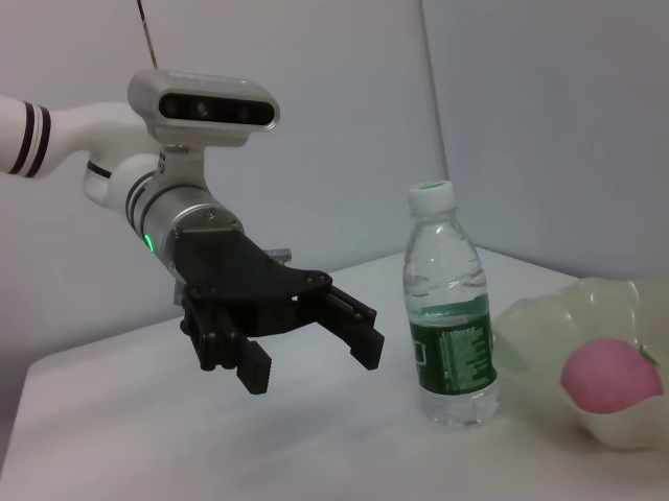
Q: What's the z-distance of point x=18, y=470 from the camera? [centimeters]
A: 52.2 centimeters from the camera.
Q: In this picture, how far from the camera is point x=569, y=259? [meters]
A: 0.756 meters or so.
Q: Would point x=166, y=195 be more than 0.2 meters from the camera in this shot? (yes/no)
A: yes
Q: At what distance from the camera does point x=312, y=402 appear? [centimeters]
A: Maybe 54.2 centimeters.
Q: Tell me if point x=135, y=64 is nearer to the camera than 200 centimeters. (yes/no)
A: yes
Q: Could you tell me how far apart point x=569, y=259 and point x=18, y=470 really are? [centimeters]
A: They're about 60.7 centimeters apart.
